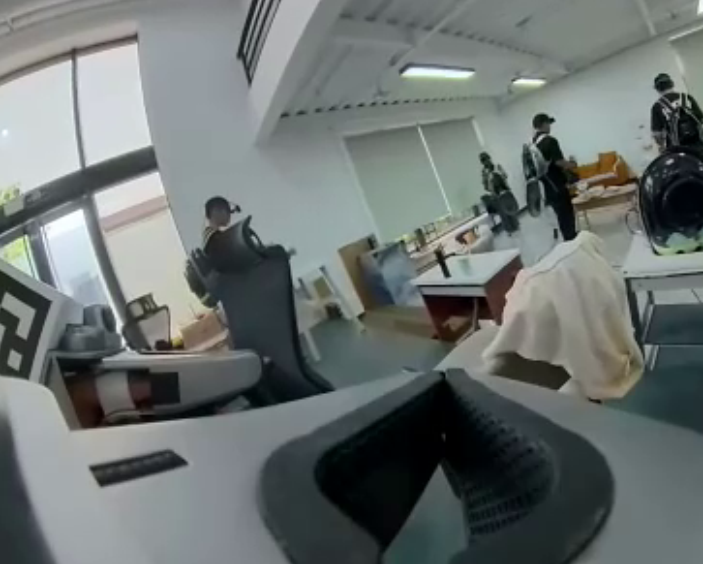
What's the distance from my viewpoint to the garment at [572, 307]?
roughly 0.36 m
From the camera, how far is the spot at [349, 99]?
roughly 3.70 m
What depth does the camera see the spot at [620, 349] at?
roughly 0.35 m
